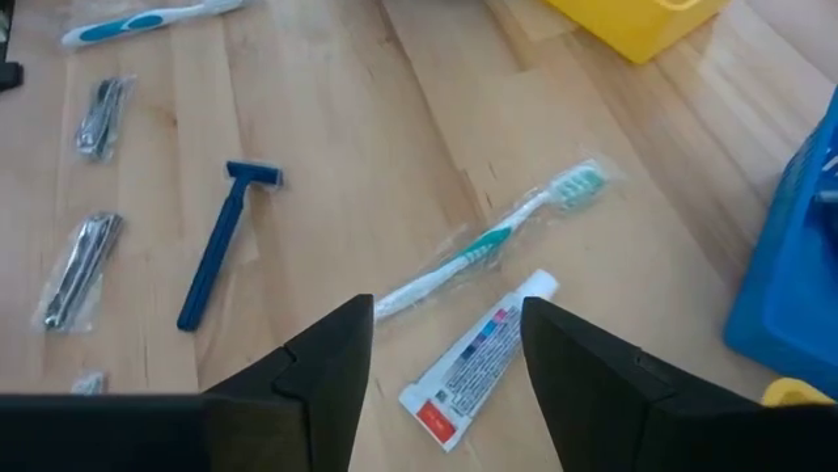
**If a robot asked for the rightmost of the toothpaste tube at x=478, y=357 and the dark blue razor at x=223, y=243 picked the toothpaste tube at x=478, y=357, did it make a mistake?**
No.

**Which direction, right or left from the camera's perspective, does the dark blue razor at x=223, y=243 travel if someone pushes it directly away from the toothpaste tube at x=478, y=357?**
Left.

